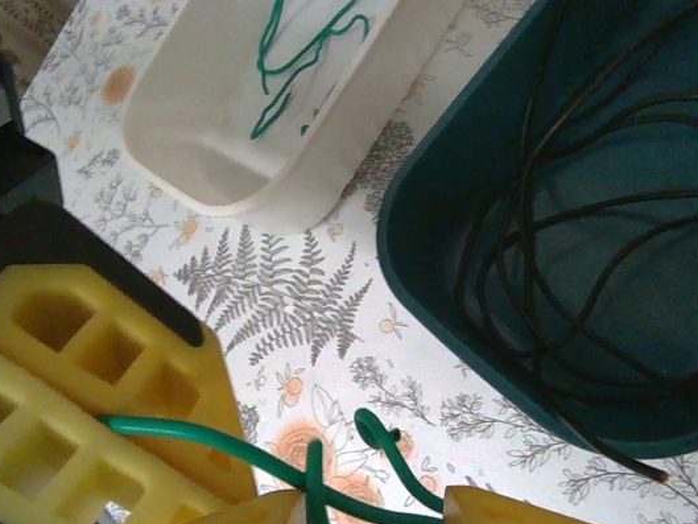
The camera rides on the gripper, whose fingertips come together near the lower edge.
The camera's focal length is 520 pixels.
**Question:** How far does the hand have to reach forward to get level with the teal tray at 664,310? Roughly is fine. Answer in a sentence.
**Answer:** The axial distance from the jaws to the teal tray at 664,310 is 14 cm.

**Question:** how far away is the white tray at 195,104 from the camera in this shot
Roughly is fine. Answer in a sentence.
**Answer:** Looking through the camera, the white tray at 195,104 is about 37 cm away.

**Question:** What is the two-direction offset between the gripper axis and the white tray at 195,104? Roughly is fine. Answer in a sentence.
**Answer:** For the TCP to aim directly at the white tray at 195,104, the required in-plane correction is 12 cm to the left and 5 cm up.

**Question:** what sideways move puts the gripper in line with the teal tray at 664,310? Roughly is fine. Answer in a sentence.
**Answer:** I need to move sideways to line up with the teal tray at 664,310, and the move is 13 cm to the right.

